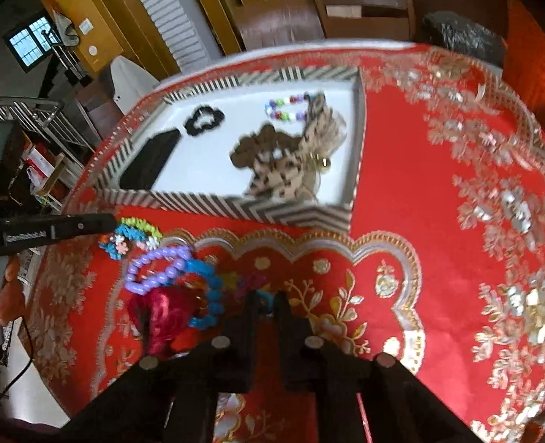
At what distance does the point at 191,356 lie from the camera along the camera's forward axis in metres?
0.069

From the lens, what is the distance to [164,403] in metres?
0.055

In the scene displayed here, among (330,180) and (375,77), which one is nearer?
(330,180)

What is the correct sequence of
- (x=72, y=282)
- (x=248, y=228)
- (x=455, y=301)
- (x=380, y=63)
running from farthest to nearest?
(x=380, y=63) > (x=72, y=282) > (x=248, y=228) > (x=455, y=301)

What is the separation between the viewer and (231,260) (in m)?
0.182

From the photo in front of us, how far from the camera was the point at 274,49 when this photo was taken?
462 millimetres

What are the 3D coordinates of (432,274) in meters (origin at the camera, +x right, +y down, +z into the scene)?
(0.115, 0.036, 0.135)

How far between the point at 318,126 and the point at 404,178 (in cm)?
9.1

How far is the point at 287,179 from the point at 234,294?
0.095 metres

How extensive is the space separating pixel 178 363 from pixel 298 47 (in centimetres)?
60.1

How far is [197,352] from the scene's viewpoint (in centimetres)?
7.2

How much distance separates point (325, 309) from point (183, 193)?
0.143 meters

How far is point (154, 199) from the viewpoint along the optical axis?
8.44 inches

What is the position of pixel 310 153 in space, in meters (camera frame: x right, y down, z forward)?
(0.034, -0.061, 0.200)

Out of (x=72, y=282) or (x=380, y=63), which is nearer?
(x=72, y=282)

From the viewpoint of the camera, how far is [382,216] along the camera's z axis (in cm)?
16.9

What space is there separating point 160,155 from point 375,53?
0.451 meters

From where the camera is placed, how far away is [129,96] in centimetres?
78.9

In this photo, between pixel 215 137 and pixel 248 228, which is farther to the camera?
pixel 215 137

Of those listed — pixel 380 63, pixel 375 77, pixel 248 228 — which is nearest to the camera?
pixel 248 228

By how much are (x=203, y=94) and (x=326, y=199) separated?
0.302 meters

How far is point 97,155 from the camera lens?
16.50 inches

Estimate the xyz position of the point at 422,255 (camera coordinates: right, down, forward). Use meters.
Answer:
(0.110, 0.023, 0.144)
